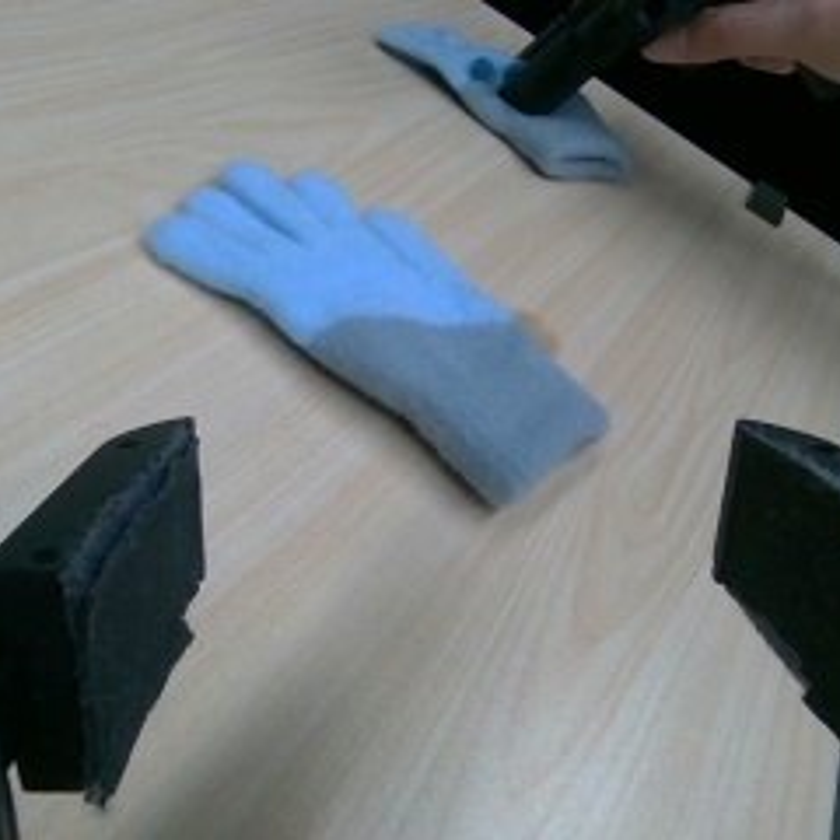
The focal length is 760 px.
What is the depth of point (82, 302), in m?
0.185
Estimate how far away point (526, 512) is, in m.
0.195
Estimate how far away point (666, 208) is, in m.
0.363
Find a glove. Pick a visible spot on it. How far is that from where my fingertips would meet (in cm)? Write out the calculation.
Where the fingertips would meet: pixel (464, 463), depth ≈ 11.2 cm
Glove: pixel (337, 271), depth ≈ 21.4 cm
Ahead = object depth - fingertip depth = 21.4 - 11.2 = 10.2 cm
Right of the fingertips ≈ -2.6 cm
Down from the fingertips ≈ -4.8 cm
Total distance = √(ahead² + right² + down²) = √(10.2² + (-2.6)² + (-4.8)²) = 11.6 cm
